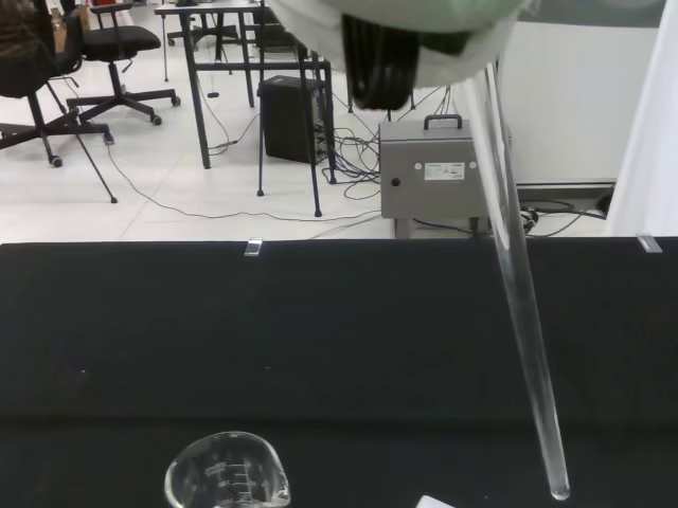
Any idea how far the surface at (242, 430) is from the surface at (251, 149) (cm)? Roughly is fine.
The distance is about 289 cm.
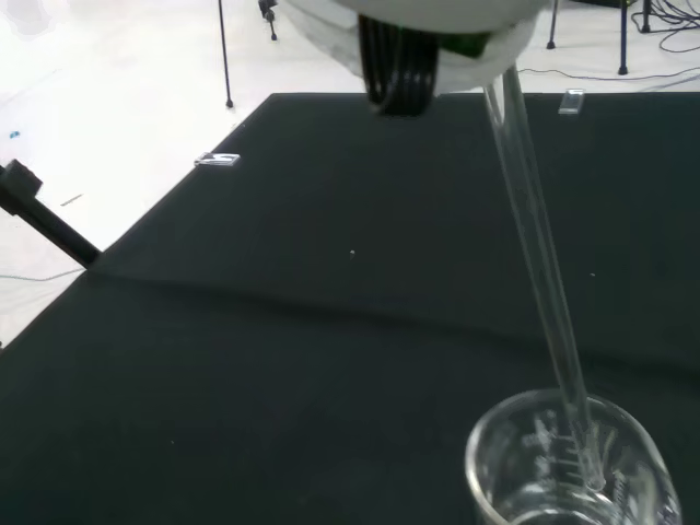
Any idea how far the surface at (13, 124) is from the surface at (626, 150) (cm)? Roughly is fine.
The distance is about 295 cm.
